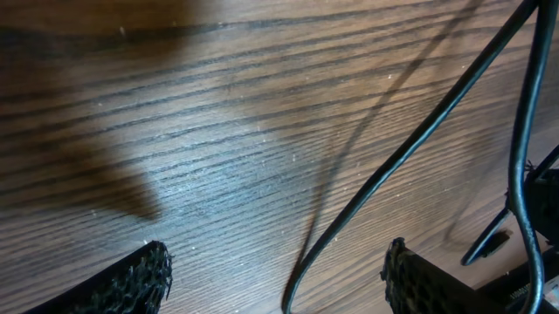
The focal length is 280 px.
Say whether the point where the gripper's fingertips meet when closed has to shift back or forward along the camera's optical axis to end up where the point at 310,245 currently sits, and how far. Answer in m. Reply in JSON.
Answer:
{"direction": "forward", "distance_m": 0.057}

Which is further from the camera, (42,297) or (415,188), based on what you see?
(415,188)

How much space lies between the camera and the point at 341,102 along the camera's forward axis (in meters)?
0.107

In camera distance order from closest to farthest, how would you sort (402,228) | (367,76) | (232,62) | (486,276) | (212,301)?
(232,62)
(367,76)
(212,301)
(402,228)
(486,276)

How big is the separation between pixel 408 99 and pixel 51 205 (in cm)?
13.5

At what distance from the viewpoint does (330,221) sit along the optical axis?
148 mm

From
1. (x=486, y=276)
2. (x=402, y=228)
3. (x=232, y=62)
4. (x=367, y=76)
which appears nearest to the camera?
(x=232, y=62)

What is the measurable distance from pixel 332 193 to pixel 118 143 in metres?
0.092

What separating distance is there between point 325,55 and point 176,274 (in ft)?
0.357

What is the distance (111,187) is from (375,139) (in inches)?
4.11

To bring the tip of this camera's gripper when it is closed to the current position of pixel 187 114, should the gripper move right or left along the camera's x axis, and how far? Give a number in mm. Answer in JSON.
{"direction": "left", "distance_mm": 27}

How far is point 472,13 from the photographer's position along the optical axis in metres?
0.109

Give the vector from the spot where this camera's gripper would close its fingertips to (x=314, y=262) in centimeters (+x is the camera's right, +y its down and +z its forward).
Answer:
(2.1, 2.7, 6.9)

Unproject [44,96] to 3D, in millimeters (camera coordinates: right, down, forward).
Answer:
(-59, -15, 70)

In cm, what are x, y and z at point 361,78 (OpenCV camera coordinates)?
(3.0, -2.9, 10.5)

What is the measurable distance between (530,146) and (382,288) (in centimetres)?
14.9

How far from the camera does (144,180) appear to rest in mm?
93

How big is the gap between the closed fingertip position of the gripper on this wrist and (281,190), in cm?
3.2

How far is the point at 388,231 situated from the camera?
179mm

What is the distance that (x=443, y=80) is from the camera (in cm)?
12.3

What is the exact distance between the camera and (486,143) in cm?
16.7

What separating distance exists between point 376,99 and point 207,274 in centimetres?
10.8

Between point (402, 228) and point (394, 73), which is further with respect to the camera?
point (402, 228)

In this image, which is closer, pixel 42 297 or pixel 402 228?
pixel 42 297

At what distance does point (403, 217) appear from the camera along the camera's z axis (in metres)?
0.177

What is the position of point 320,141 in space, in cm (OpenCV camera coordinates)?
(1.6, -0.6, 11.4)

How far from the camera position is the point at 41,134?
0.074m
